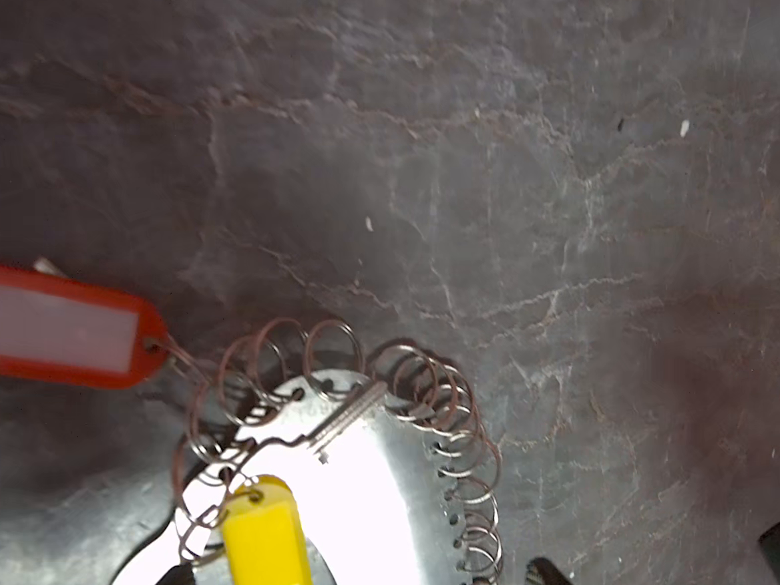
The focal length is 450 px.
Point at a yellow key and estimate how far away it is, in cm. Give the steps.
Position in the image: (264, 539)
Endpoints: (228, 561), (305, 542)
Apparent size = √((305 − 228)² + (561 − 542)²) = 79 px
True size ≈ 2.2 cm
Distance from the camera = focal length × true size / apparent size = 450 × 2.2 / 79 = 12.5 cm
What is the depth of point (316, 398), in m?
0.138
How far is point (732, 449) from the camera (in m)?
0.275
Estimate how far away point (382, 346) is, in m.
0.147
